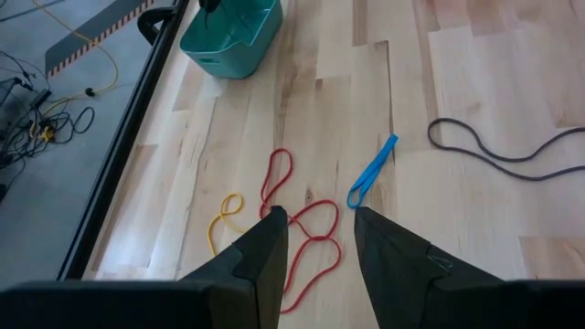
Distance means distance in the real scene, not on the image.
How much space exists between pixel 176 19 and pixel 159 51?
0.082 metres

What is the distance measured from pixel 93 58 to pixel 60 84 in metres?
0.358

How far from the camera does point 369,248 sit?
3.49 inches

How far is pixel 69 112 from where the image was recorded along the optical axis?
2279 millimetres

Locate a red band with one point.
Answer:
[302, 228]

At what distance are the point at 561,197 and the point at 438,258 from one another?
0.769 ft

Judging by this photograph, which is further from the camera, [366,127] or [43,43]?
[43,43]

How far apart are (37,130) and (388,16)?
292.1cm

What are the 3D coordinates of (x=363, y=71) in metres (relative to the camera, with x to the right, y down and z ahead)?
(0.080, -0.112, 0.347)

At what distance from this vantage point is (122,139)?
0.421 m

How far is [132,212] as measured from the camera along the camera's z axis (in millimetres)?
370

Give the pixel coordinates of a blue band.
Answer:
(371, 174)

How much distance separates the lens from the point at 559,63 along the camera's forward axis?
27.3cm

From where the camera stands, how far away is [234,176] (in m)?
0.341

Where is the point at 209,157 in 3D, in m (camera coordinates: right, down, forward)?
(-0.106, -0.012, 0.368)

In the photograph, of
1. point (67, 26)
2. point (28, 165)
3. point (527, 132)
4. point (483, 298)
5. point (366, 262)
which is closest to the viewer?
point (483, 298)

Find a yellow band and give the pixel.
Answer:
(222, 219)

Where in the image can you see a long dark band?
[508, 159]

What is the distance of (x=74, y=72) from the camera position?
256.3 cm

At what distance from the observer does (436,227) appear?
9.71 inches

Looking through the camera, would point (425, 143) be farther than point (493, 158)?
Yes
